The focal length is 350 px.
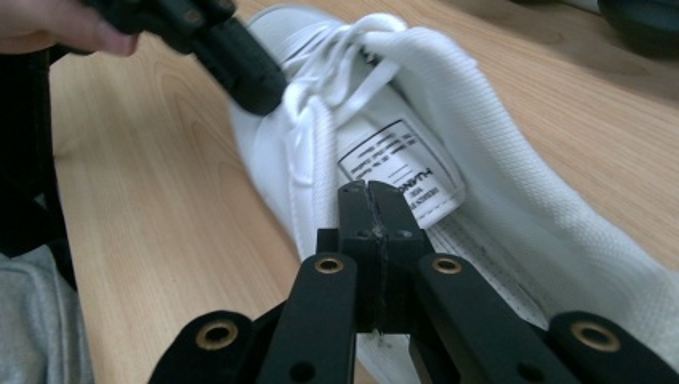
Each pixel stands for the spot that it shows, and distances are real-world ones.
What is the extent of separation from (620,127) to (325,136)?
16.2 cm

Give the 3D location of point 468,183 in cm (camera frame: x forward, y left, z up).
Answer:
(13.1, -4.9, 0.3)

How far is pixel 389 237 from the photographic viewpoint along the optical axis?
0.079m

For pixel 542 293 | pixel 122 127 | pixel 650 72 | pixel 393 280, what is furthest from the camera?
pixel 122 127

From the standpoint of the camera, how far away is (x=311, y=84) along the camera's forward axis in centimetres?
14.3

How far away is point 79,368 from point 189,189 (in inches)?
4.92

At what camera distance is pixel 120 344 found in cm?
20.5

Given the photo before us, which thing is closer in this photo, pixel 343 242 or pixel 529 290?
pixel 343 242

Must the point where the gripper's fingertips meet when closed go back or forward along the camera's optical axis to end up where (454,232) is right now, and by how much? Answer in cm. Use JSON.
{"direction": "forward", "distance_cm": 3.6}

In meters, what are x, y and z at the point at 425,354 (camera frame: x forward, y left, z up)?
(0.070, -0.018, -0.033)

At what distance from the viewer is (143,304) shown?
0.701 feet

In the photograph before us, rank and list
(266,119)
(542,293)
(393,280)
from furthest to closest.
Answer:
(266,119) → (542,293) → (393,280)

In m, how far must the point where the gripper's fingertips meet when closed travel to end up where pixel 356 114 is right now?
0.048

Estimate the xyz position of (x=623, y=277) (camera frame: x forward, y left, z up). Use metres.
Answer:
(0.092, -0.076, -0.023)

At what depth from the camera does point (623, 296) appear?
0.093 meters

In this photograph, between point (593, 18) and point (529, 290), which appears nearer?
point (529, 290)

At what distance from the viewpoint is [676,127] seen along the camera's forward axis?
174 mm

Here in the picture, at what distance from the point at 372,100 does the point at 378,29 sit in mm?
28

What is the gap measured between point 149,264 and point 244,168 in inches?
3.46

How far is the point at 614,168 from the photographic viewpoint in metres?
0.172

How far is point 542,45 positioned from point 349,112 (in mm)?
164

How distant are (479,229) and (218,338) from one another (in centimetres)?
11.8

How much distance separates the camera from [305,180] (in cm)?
12.9

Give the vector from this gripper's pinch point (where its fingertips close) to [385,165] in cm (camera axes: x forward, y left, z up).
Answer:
(1.9, -0.9, 1.6)

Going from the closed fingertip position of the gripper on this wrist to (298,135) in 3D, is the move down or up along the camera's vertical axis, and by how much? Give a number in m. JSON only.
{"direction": "up", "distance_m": 0.029}

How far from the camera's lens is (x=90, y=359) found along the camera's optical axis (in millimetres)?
210

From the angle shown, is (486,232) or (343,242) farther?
(486,232)
